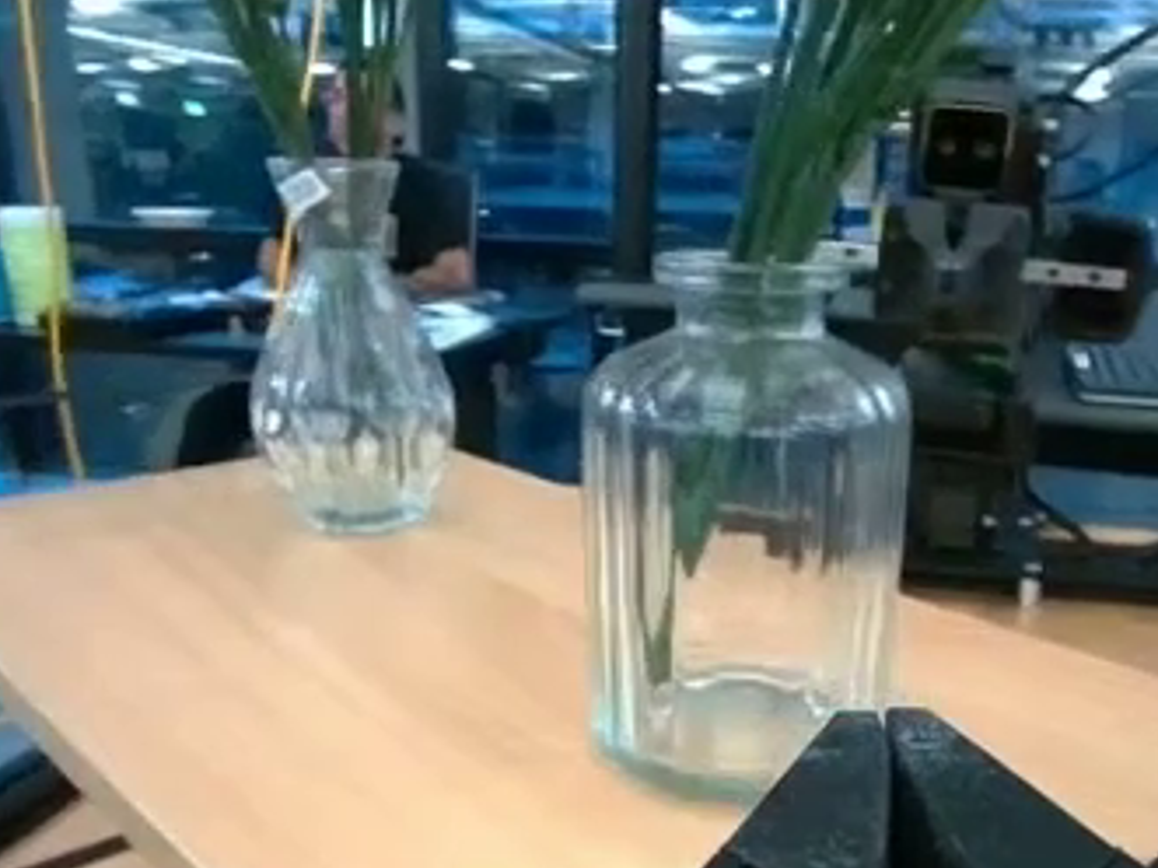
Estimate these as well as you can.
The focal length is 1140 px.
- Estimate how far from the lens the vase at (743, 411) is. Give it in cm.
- Roughly 20.1 cm.
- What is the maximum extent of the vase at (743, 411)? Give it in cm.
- I'd put the vase at (743, 411) at 9.8 cm.
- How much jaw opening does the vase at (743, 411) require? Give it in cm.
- Just about 6.1 cm.
